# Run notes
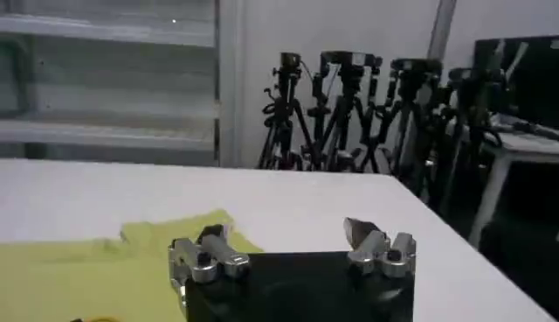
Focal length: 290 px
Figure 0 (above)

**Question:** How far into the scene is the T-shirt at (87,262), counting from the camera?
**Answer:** 0.34 meters

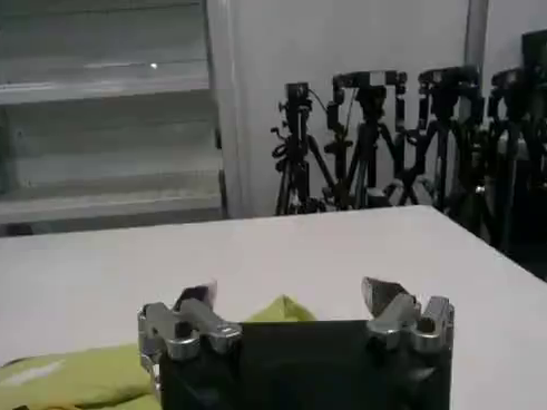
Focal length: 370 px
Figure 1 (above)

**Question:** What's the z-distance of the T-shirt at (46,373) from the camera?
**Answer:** 0.35 meters

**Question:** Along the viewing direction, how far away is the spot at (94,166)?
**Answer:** 1.54 meters

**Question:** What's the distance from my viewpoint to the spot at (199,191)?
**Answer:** 1.26 meters

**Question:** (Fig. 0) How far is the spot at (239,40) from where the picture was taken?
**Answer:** 1.48 meters

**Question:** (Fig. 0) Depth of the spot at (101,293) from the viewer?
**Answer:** 0.30 meters

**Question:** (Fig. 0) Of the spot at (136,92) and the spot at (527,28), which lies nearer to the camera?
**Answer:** the spot at (136,92)

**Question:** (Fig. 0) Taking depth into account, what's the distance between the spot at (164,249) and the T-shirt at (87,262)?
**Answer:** 0.08 meters

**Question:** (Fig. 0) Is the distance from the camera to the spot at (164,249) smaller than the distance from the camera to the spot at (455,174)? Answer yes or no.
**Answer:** yes

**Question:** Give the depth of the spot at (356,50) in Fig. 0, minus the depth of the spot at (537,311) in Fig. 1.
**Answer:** 1.19 meters

